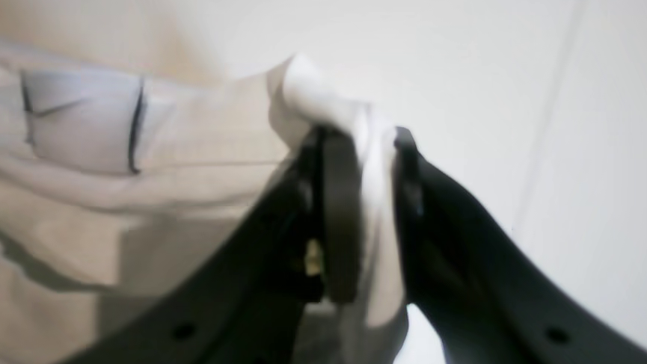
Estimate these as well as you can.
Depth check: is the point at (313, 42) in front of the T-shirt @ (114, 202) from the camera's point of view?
No.

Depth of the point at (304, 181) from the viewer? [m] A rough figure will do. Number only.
0.10

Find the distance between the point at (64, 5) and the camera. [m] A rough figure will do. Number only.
0.22

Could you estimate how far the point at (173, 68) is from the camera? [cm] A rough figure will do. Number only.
23

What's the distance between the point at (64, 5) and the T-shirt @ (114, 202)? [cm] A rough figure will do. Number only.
11

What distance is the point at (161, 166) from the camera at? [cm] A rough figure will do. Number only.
19

